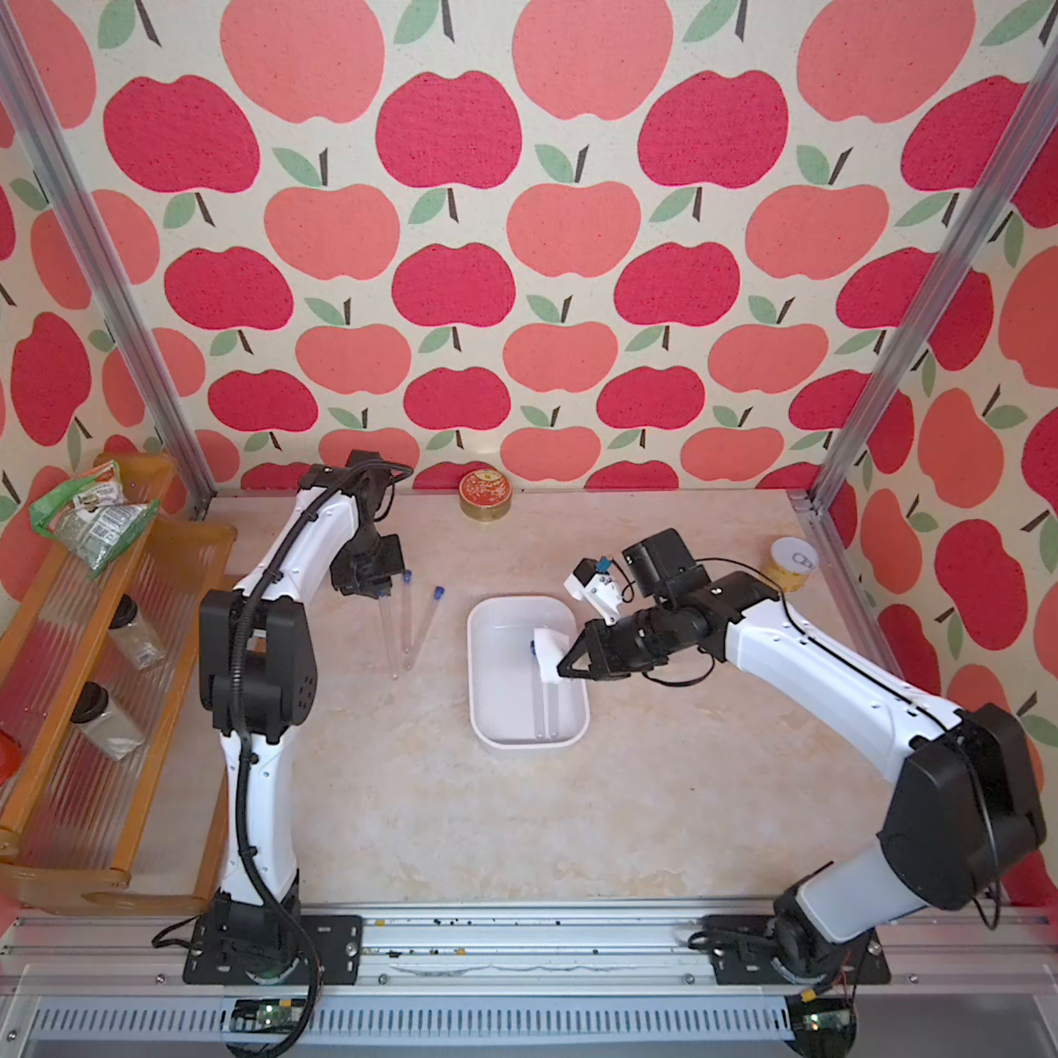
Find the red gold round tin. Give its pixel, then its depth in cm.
(485, 494), 117.7 cm
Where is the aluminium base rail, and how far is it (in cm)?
(540, 987), 73.7 cm
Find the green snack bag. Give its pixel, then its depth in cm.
(90, 515), 74.4 cm
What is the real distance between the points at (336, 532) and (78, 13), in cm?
64.9
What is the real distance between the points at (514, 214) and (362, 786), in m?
0.817
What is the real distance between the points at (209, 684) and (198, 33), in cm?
73.2
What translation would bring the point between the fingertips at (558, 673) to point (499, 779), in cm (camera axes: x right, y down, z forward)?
-7.2, 16.0, 7.2
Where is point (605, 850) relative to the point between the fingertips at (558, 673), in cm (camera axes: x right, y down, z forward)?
6.2, 23.2, 1.8
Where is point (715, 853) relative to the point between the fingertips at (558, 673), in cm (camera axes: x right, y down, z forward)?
20.3, 23.4, 1.4
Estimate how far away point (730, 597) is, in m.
0.614
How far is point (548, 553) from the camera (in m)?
1.148
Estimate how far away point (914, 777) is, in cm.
43.9
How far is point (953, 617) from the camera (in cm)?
92.4
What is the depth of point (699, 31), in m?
0.748
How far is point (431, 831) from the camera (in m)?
0.845
